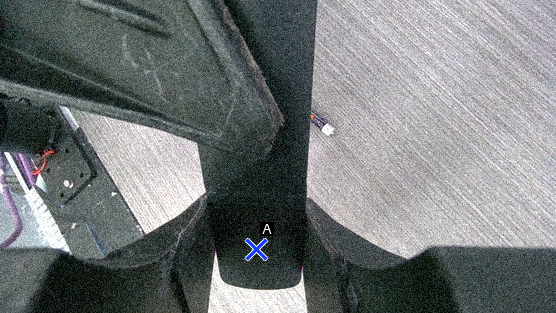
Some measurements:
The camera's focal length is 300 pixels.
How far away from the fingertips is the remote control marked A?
Measured from the fingertips, the remote control marked A is 3.1 cm away.
